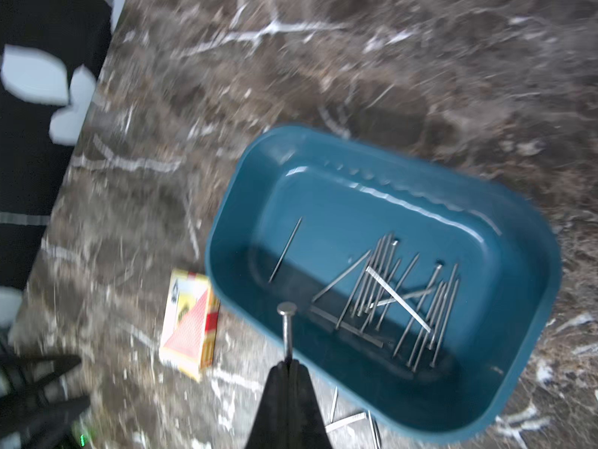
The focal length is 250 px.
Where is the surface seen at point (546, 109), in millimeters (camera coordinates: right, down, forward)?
(204, -89, 222)

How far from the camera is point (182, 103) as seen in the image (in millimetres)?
372

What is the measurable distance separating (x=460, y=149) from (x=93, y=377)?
1.812 ft

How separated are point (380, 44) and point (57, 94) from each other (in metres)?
0.569

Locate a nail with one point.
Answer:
(287, 330)

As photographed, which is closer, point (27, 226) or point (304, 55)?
point (304, 55)

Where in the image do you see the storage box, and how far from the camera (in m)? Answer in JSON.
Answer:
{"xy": [224, 241], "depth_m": 0.255}

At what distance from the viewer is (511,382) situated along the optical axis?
5.99 inches

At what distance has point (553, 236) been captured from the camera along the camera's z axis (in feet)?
0.513

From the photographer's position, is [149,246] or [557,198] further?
[149,246]

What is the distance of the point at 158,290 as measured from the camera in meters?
0.339

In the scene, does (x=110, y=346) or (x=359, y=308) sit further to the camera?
(x=110, y=346)

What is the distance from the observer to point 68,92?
1.518ft

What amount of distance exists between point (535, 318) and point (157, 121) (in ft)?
1.557

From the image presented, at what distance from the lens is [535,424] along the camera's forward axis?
19.5 centimetres

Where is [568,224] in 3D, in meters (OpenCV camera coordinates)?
(0.208, 0.000, 0.206)

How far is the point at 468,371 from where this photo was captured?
19.7cm

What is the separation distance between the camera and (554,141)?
0.217 metres

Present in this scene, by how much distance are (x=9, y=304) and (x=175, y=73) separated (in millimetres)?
549
